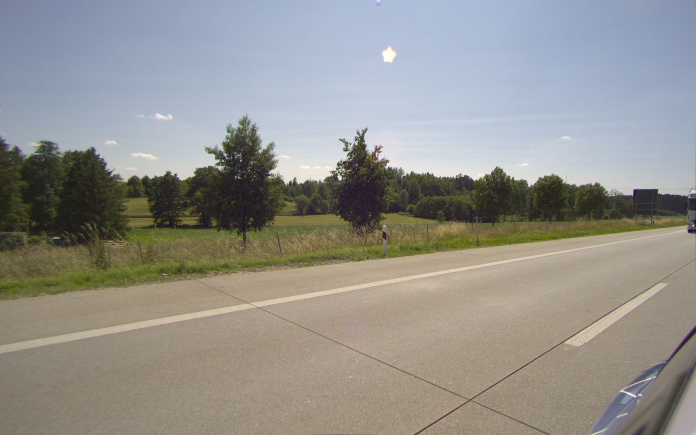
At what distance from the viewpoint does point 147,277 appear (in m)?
8.17

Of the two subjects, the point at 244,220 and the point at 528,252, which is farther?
the point at 244,220

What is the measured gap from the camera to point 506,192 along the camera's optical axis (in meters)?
42.3

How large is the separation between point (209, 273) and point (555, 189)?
5385 centimetres

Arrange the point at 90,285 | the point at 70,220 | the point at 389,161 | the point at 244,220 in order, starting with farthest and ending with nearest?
the point at 70,220 > the point at 389,161 > the point at 244,220 > the point at 90,285

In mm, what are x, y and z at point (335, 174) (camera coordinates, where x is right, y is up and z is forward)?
(-676, 3053, 29825)

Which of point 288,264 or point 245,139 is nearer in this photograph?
point 288,264

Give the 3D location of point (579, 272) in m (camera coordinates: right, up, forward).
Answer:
(6.07, -1.47, 9.26)

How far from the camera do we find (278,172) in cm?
2390

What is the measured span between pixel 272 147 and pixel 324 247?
10.4 m

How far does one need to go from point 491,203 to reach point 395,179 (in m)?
20.7

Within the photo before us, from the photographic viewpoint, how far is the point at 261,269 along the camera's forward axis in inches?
398

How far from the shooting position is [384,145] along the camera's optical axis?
28788 mm

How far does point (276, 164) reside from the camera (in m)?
24.2

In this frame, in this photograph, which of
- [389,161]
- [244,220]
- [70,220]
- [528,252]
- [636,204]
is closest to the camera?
[528,252]

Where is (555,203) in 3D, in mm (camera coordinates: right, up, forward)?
(30089, 1324, 51042)

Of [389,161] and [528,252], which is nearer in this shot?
[528,252]

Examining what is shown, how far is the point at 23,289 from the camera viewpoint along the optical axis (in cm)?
702

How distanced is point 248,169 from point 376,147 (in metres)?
10.8

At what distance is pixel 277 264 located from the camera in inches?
434

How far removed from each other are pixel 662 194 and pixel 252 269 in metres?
63.4

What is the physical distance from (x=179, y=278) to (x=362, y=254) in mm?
5996

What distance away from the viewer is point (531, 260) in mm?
11865
